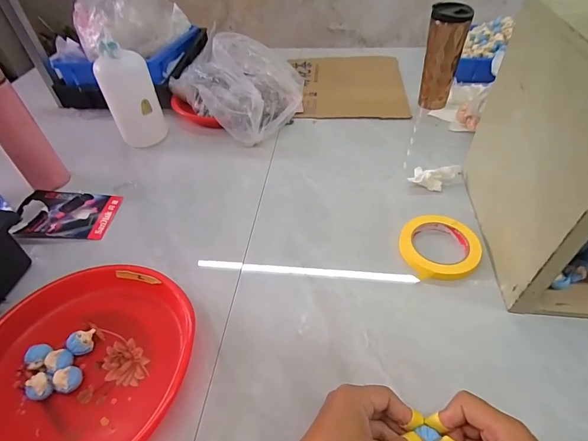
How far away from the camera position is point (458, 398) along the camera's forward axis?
0.322 meters

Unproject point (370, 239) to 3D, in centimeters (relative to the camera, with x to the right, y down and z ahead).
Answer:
(11.6, 2.9, 53.2)

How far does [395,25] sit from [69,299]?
2.063 meters

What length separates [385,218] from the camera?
0.554 meters

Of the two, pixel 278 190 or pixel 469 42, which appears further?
pixel 469 42

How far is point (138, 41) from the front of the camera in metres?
0.840

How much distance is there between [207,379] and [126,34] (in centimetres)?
78.6

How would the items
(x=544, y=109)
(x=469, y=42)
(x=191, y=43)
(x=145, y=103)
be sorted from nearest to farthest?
1. (x=544, y=109)
2. (x=145, y=103)
3. (x=469, y=42)
4. (x=191, y=43)

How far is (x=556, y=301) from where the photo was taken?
1.410ft

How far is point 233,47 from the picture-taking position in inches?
25.15

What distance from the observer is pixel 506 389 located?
379mm

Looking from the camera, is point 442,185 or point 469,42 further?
point 469,42

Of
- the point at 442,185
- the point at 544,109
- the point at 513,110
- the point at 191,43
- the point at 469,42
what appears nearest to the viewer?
the point at 544,109

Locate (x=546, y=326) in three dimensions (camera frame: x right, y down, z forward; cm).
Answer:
(31.0, 13.0, 43.2)

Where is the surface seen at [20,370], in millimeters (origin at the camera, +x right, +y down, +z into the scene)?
(-316, 173, 406)

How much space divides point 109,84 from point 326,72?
528 millimetres

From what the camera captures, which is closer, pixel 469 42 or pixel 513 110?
pixel 513 110

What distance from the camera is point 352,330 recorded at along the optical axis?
434 mm

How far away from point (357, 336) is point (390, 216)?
210 millimetres

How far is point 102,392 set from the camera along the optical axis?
0.392 metres

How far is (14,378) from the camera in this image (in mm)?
403

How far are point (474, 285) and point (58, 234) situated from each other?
619 millimetres

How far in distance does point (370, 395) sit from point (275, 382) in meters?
0.122
